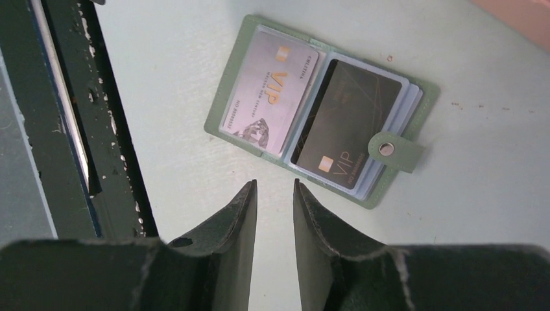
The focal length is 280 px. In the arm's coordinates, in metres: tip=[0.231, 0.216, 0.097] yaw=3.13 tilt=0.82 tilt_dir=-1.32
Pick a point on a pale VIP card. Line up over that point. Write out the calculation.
Pale VIP card: at (279, 61)
Going straight down, the gripper lands at: (300, 167)
Offset right in the image ~ -0.018 m
Offset up in the image ~ 0.083 m
Image right, in the arm's axes = (cos(yaw), sin(yaw)) = (cos(3.13), sin(3.13)) = (-1.000, 0.012)
Image up, in the arm's axes = (-sin(yaw), cos(yaw)) = (-0.012, -1.000)
Move = offset right * image right + offset up * image up = -0.018 * (-1.000, 0.012) + 0.083 * (-0.012, -1.000) = (0.017, -0.083) m
Target = tip + move = (0.231, 0.216) + (0.017, -0.083) = (0.248, 0.133) m
Distance to move = sqrt(0.017**2 + (-0.083)**2) = 0.085 m
Lined up before the move (within 0.02 m)? 0.085 >= 0.02, so no
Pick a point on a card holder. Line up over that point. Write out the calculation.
Card holder: at (394, 155)
Going straight down, the gripper lands at: (300, 167)
Offset right in the image ~ 0.067 m
Offset up in the image ~ 0.013 m
Image right, in the arm's axes = (cos(yaw), sin(yaw)) = (cos(3.13), sin(3.13)) = (-1.000, 0.012)
Image up, in the arm's axes = (-sin(yaw), cos(yaw)) = (-0.012, -1.000)
Move = offset right * image right + offset up * image up = 0.067 * (-1.000, 0.012) + 0.013 * (-0.012, -1.000) = (-0.067, -0.012) m
Target = tip + move = (0.231, 0.216) + (-0.067, -0.012) = (0.164, 0.204) m
Distance to move = sqrt((-0.067)**2 + (-0.012)**2) = 0.068 m
Lined up before the move (within 0.02 m)? 0.068 >= 0.02, so no
